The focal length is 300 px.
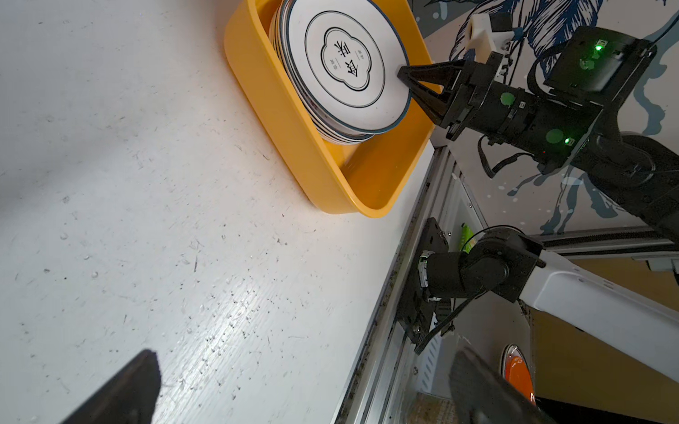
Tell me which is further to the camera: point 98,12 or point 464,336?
point 464,336

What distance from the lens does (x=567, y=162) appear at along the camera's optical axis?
1.151ft

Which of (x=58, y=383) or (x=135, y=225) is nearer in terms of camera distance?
(x=58, y=383)

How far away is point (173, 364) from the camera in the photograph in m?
0.21

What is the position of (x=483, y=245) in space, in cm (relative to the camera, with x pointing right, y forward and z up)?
(18.2, 42.2, -3.8)

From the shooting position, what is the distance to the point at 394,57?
404mm

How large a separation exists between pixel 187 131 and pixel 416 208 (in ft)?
1.35

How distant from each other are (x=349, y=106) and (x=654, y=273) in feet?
2.41

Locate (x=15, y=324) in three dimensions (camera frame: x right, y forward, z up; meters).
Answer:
(-0.179, 0.153, -0.058)

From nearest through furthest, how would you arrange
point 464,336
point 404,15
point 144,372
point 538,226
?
point 144,372
point 404,15
point 464,336
point 538,226

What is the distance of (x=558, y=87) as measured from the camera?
340 millimetres

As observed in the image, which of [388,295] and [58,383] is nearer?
[58,383]

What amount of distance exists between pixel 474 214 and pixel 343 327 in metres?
0.51

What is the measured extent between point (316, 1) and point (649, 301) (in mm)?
475

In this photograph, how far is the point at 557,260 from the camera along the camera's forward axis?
0.41 metres

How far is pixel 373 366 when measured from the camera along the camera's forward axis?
38.2cm

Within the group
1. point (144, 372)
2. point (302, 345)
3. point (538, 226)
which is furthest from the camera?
point (538, 226)

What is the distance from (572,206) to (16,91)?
0.85 metres

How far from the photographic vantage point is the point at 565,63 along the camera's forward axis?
13.10 inches

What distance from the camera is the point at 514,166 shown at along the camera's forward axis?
2.244 ft

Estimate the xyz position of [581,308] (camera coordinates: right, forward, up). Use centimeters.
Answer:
(26.5, 38.2, -9.7)

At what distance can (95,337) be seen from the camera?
18.0cm

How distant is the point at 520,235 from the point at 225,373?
39.2 cm
